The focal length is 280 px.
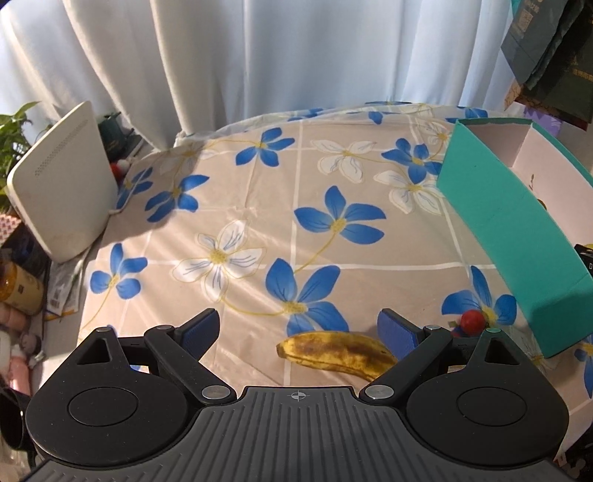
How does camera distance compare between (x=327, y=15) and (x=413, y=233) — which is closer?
(x=413, y=233)

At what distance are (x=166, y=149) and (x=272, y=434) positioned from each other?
53.0 cm

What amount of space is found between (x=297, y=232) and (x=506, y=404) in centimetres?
29.2

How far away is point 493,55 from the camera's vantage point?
1.323 ft

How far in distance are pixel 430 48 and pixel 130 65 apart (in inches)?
23.41

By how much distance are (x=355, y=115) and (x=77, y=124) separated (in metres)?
0.474

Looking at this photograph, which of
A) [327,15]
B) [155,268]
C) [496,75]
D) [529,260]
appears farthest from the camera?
[496,75]

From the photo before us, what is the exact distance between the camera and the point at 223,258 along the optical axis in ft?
1.022

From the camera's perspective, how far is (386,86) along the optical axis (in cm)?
51.4

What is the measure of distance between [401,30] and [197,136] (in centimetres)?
46.2

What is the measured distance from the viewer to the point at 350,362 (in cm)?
20.8

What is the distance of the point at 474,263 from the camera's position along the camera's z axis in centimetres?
28.2

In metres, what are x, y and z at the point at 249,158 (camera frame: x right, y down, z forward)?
(-0.076, -0.137, 0.422)

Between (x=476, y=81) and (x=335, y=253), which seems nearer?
(x=335, y=253)

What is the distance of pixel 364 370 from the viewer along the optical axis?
0.671ft

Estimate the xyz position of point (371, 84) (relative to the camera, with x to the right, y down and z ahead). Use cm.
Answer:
(15.9, -34.4, 51.2)

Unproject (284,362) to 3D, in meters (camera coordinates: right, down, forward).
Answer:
(-0.012, 0.108, 0.240)

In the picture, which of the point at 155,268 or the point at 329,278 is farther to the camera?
the point at 155,268

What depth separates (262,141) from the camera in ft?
1.457

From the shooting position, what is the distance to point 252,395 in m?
0.060

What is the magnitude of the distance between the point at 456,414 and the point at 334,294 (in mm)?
230

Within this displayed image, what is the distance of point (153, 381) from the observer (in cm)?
6.0

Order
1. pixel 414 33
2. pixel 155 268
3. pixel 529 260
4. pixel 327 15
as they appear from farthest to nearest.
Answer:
pixel 414 33
pixel 327 15
pixel 155 268
pixel 529 260
